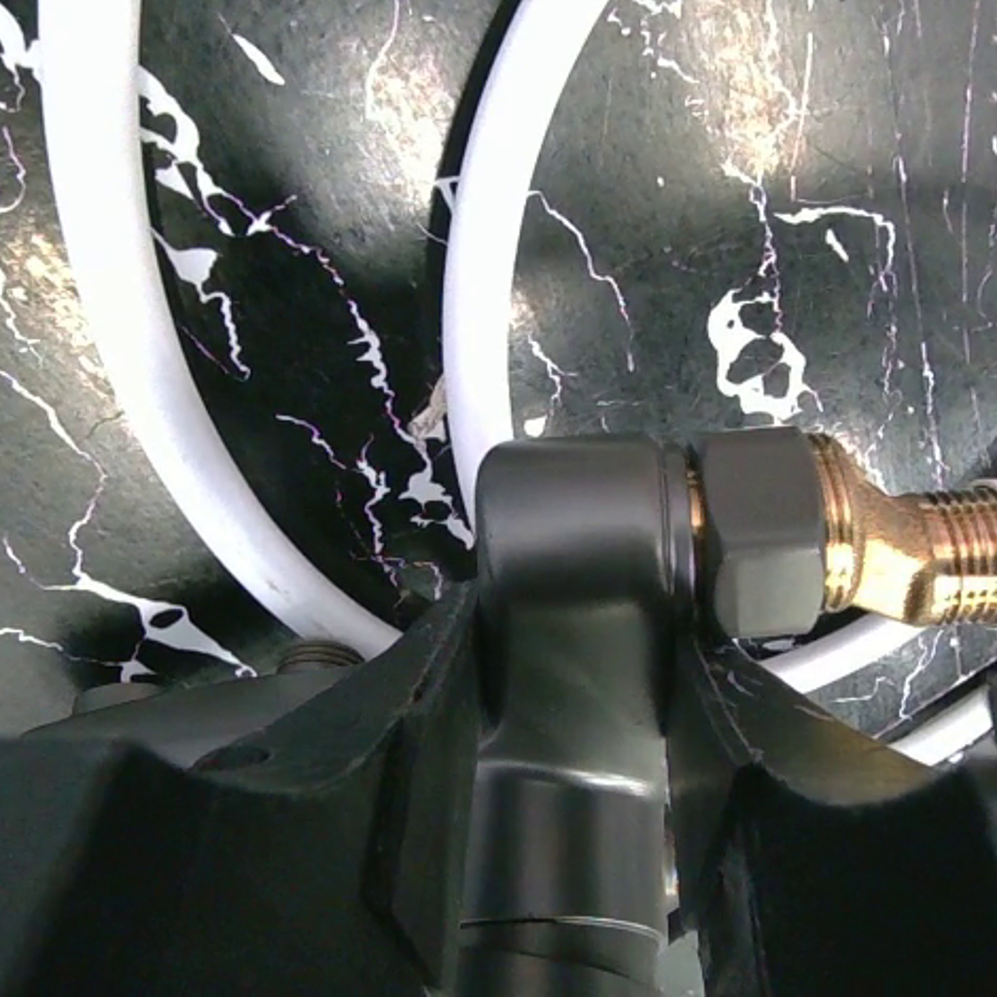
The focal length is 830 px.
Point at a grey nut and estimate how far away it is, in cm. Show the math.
Position in the image: (760, 476)
Endpoints: (758, 431), (765, 637)
Size in pixels = √((765 − 758)² + (637 − 431)²) = 206 px
Actual size ≈ 2.7 cm
Distance = focal length × actual size ÷ size in pixels = 830 × 2.7 ÷ 206 = 10.9 cm
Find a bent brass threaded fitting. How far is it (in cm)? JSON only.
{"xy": [921, 561], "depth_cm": 11.2}
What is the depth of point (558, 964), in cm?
12.6
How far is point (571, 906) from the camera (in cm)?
12.5
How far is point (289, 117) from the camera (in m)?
0.15
